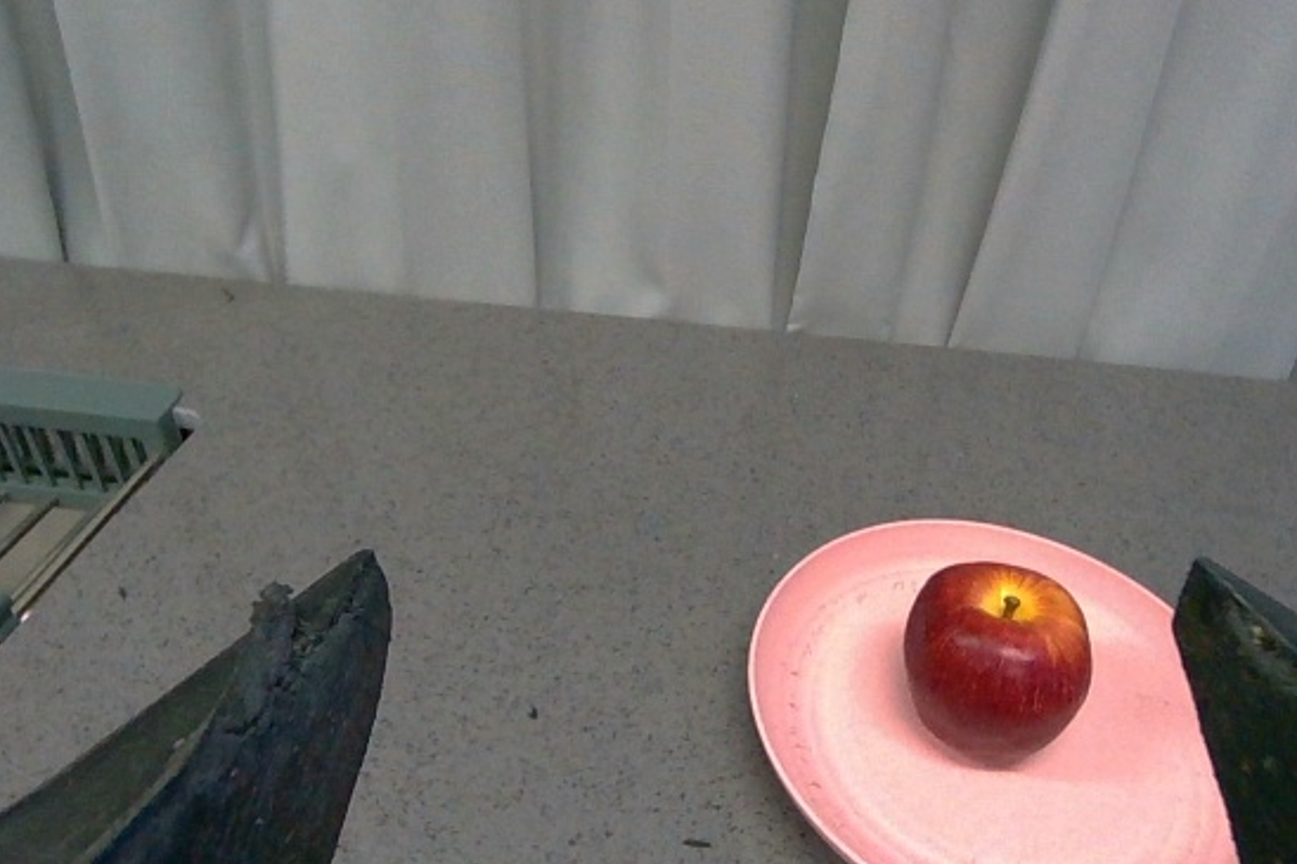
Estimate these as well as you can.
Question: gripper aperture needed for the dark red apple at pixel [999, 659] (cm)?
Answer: ~7.4 centimetres.

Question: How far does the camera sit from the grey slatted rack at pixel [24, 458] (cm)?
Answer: ~61.6 centimetres.

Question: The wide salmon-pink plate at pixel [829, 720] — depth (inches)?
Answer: ~16.7 inches.

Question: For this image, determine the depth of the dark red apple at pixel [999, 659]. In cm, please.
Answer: ~37.8 centimetres.

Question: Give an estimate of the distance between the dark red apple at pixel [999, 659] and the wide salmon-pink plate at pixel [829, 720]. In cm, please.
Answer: ~8.7 centimetres.

